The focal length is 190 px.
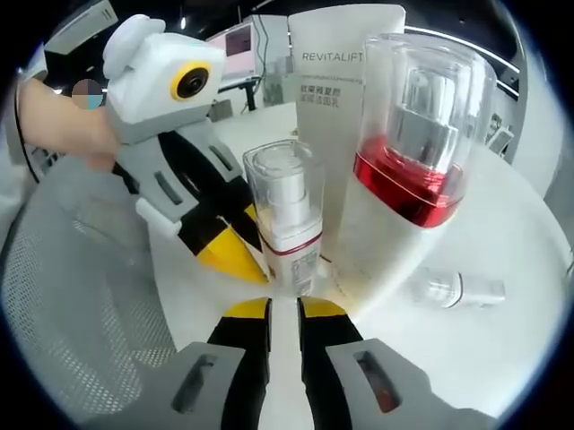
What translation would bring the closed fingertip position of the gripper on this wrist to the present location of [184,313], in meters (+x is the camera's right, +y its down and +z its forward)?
(-0.103, 0.035, 0.013)

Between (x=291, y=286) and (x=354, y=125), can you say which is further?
(x=291, y=286)

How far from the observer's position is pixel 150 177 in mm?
90

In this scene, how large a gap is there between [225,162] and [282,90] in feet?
13.633

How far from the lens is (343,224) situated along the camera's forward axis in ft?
0.256

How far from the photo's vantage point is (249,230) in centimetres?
13.9

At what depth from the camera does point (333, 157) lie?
0.272 ft

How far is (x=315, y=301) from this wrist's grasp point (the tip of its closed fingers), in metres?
0.028

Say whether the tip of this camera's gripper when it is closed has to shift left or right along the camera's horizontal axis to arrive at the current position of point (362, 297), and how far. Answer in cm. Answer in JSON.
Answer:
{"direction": "right", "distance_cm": 2.7}

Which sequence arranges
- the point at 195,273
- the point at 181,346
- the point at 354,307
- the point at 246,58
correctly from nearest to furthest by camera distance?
1. the point at 354,307
2. the point at 181,346
3. the point at 195,273
4. the point at 246,58

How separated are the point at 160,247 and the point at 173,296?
74 mm

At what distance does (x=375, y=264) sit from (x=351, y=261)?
0.051 feet

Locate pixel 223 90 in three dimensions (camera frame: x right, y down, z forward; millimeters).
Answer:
(-204, -419, 515)

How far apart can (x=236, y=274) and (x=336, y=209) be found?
2.84 inches

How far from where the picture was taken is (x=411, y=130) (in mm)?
40

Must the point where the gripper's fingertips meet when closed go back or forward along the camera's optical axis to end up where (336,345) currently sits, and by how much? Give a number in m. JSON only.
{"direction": "back", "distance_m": 0.064}

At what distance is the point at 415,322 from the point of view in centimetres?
11.6

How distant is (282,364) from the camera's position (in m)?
0.110

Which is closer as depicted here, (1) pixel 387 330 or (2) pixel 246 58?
(1) pixel 387 330

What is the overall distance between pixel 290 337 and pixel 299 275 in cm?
6.5

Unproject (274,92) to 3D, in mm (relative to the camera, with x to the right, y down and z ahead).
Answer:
(-208, -2696, 3537)

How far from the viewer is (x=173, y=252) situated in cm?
19.2

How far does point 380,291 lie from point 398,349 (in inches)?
3.64

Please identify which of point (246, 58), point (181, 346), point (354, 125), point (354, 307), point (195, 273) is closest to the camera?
point (354, 125)

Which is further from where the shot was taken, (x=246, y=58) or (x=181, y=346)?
(x=246, y=58)

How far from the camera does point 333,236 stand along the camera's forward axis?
11.6 cm

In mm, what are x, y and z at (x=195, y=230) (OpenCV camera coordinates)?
(-50, 9, 100)
